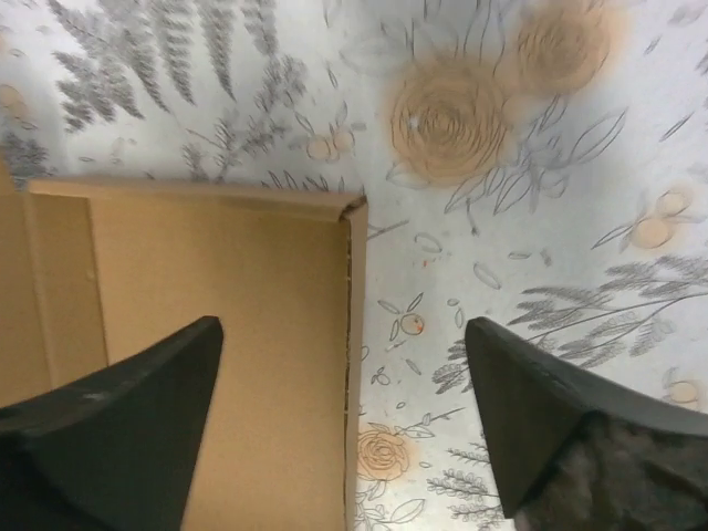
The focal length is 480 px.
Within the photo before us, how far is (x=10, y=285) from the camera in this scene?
0.599 feet

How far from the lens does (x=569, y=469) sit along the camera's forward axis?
83 mm

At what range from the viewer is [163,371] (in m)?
0.10

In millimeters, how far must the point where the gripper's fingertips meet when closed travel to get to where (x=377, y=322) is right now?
48

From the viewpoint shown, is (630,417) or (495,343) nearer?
(630,417)

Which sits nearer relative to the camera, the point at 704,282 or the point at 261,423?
the point at 704,282

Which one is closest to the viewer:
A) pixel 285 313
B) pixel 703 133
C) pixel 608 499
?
pixel 608 499

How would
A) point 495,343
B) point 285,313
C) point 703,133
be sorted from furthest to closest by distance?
point 285,313 > point 703,133 > point 495,343

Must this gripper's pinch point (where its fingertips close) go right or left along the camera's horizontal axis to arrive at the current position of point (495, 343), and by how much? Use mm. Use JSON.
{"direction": "right", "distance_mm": 40}

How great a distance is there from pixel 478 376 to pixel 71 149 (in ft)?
0.65

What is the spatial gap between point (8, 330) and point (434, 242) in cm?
16.9

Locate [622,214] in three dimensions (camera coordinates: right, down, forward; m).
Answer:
(0.090, -0.017, 0.161)

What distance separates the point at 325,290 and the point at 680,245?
127mm

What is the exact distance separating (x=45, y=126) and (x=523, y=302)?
0.22 m

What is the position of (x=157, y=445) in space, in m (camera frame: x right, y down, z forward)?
(-0.042, 0.038, 0.100)

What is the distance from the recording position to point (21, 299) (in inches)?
7.35

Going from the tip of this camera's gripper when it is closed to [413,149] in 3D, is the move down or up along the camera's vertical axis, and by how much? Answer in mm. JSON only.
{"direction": "up", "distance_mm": 62}

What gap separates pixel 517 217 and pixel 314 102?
8.5cm

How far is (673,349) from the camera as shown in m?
0.17

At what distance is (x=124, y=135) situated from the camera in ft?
0.67

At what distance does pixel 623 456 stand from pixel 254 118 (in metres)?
0.17

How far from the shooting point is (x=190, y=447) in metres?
0.12

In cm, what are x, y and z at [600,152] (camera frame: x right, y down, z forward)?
(8.1, -3.7, 15.8)

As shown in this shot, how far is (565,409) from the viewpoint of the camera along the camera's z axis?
8.4 cm

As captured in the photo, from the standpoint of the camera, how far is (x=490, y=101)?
0.16 meters

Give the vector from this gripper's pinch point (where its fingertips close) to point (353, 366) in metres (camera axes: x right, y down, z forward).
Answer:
(0.003, 0.023, 0.054)

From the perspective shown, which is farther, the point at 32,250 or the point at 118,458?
the point at 32,250
